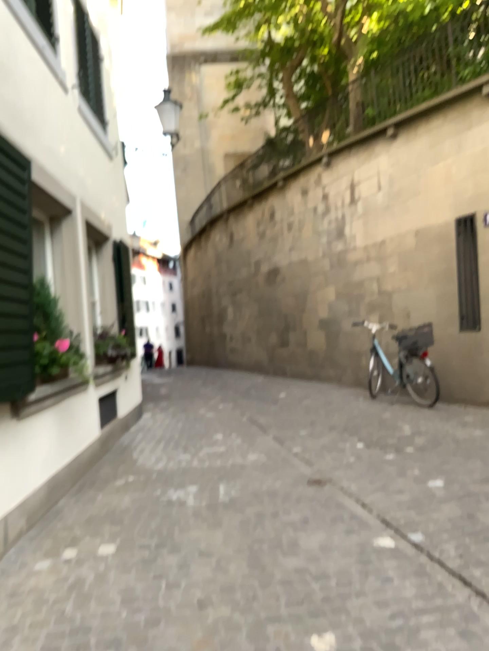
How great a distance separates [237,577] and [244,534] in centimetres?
49

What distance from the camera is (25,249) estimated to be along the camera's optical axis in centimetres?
315

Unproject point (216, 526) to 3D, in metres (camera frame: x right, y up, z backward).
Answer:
(-0.16, -1.23, -3.26)

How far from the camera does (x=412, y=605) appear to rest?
239 centimetres

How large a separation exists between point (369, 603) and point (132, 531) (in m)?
1.42

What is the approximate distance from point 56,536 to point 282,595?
144 cm

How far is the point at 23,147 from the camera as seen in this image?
3.40m

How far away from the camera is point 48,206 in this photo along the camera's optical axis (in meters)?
4.62

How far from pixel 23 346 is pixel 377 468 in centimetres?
262

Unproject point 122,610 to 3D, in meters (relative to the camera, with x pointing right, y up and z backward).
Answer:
(-0.52, -1.26, -2.38)

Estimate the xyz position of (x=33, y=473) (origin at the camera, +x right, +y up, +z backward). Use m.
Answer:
(-1.32, -0.98, -3.47)

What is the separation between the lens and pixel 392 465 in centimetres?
398

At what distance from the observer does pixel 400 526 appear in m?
3.21

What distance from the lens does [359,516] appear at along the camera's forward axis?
343cm

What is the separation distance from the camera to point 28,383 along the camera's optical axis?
319 cm

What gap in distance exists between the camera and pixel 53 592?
2598mm
